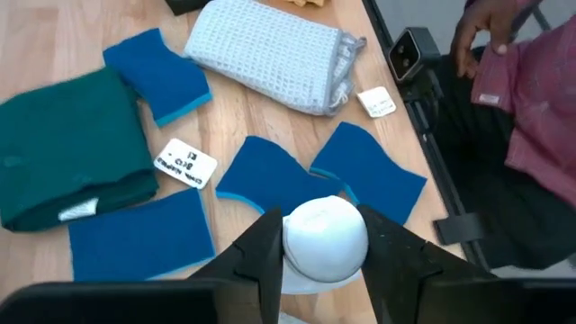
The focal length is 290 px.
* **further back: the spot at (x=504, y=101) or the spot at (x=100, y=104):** The spot at (x=504, y=101)
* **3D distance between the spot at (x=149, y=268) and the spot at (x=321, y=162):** 17.8 centimeters
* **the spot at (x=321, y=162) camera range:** 28.9 centimeters
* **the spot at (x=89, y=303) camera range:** 3.5 centimeters
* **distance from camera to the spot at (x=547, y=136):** 46.1 centimeters
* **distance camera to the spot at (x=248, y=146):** 28.6 centimeters
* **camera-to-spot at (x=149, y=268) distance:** 23.5 centimeters
